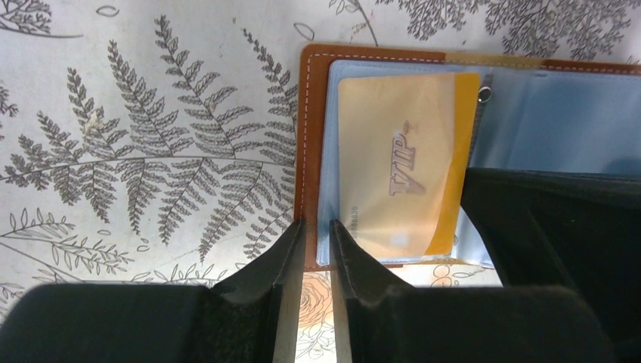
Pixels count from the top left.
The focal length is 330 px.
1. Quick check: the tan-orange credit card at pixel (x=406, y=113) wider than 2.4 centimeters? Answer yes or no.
Yes
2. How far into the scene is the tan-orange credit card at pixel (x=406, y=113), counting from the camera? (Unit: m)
The depth is 0.129 meters.
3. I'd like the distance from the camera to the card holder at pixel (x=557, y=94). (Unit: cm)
Its depth is about 14.0 centimeters.
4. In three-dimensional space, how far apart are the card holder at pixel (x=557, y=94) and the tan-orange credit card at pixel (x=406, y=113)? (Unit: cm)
7.0 centimeters or so.
